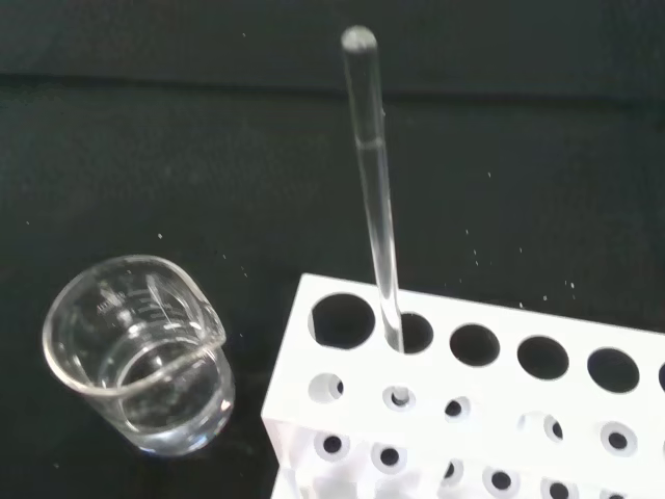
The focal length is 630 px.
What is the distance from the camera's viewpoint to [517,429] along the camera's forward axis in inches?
9.99

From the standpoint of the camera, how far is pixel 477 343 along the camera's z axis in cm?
28.3

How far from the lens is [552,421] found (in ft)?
0.847

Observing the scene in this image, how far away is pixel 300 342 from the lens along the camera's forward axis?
0.274 m

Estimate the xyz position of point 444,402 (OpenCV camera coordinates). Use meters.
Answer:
(0.044, 0.062, 0.259)

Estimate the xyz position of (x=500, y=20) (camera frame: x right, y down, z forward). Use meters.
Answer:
(0.135, -0.190, 0.526)

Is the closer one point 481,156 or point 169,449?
point 169,449

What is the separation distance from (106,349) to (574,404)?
21.8 cm

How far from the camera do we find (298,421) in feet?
0.839

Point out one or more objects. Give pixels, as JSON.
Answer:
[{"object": "beaker", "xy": [140, 360]}, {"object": "glass rod", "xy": [374, 186]}]

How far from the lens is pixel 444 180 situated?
17.15 inches

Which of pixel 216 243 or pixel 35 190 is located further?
pixel 35 190

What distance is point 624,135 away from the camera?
45.3cm

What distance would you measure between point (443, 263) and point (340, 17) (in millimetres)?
253

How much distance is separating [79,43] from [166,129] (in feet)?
0.424

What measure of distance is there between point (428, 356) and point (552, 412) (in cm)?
5.3

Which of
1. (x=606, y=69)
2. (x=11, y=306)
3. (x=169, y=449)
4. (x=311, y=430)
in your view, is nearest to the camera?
(x=311, y=430)

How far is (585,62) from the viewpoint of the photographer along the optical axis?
19.49 inches
